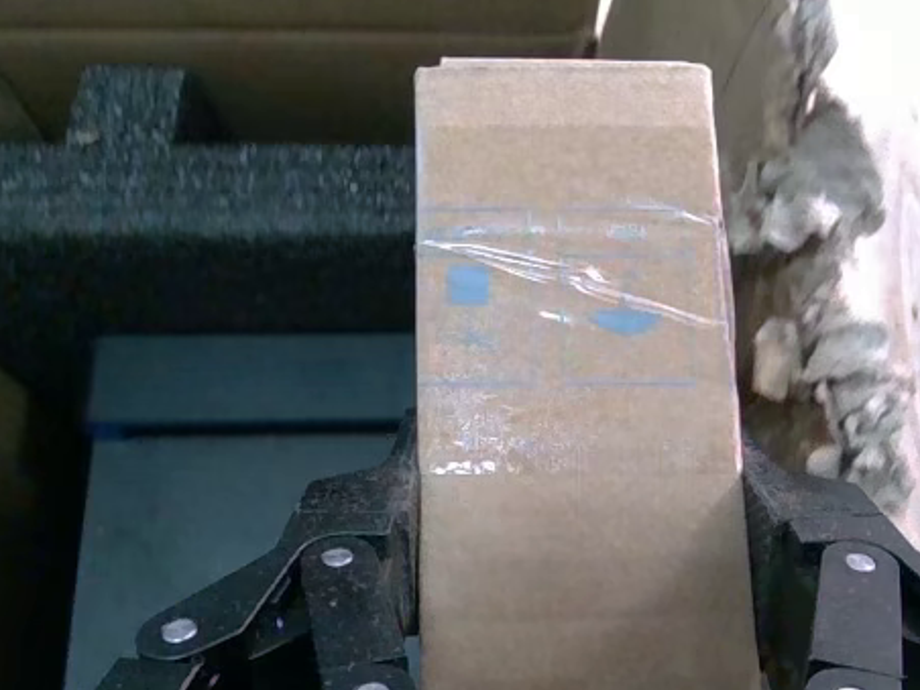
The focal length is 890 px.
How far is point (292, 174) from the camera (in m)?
0.34
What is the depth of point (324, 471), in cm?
39.8
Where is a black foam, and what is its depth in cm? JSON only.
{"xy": [137, 228], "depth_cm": 32.9}
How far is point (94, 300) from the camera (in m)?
0.36
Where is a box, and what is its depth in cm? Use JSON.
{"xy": [591, 680], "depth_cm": 13.9}
